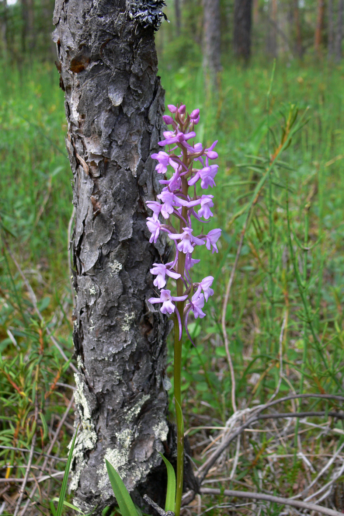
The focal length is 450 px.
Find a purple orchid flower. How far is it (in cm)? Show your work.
Pixel: (183, 215)
Opposite edges: (179, 339), (183, 104)
Span in pixels = sqrt((183 - 179)^2 + (339 - 104)^2) = 235 px
Physical span: about 9.4 cm
Depth = focal length * physical span / span in pixels = 450 * 9.4 / 235 = 18.0 cm
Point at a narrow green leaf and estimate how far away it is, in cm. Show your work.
Pixel: (170, 486)
Opposite edges: (161, 453), (173, 512)
Span in pixels = sqrt((173 - 161)^2 + (512 - 453)^2) = 60 px
Physical span: about 2.7 cm
Depth = focal length * physical span / span in pixels = 450 * 2.7 / 60 = 20.2 cm
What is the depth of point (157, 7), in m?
0.177
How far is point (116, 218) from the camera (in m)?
0.198
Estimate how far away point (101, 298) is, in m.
0.205
